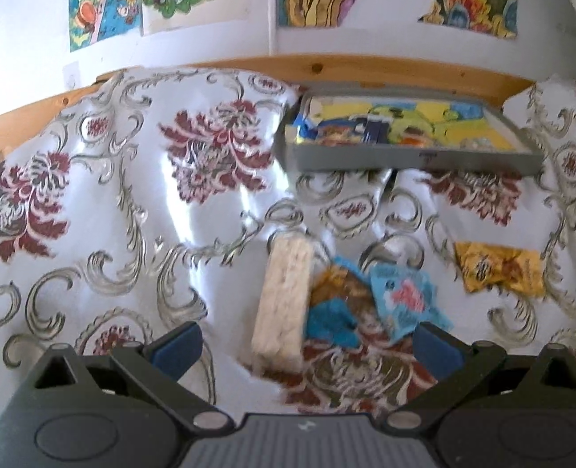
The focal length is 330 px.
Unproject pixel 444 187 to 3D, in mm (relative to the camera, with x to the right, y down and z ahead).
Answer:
(191, -58, 372)

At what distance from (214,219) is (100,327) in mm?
164

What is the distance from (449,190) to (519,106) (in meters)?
0.282

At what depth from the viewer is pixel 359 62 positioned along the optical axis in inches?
21.76

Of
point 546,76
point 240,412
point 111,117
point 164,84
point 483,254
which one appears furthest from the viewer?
point 546,76

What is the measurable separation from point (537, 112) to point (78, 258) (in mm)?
682

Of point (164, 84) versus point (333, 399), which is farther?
point (164, 84)

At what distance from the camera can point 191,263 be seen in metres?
0.288

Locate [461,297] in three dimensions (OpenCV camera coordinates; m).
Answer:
(0.167, 0.060, 0.282)

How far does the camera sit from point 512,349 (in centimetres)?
21.0

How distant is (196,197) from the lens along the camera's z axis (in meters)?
0.368

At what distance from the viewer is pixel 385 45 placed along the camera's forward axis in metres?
0.584

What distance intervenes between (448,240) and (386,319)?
4.83 inches

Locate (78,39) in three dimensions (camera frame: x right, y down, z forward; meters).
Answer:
(-0.560, -0.513, 0.624)

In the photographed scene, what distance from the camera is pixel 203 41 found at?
620 millimetres

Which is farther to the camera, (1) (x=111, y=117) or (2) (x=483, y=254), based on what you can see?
(1) (x=111, y=117)

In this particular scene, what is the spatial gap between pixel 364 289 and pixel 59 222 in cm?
32.1

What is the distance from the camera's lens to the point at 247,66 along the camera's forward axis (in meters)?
0.578

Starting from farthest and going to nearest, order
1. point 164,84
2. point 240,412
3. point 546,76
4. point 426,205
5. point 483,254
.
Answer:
1. point 546,76
2. point 164,84
3. point 426,205
4. point 483,254
5. point 240,412

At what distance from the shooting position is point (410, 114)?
0.546 meters

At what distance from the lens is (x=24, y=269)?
226 millimetres

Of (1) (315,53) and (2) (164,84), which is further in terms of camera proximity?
(1) (315,53)

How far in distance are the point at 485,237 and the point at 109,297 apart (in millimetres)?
387
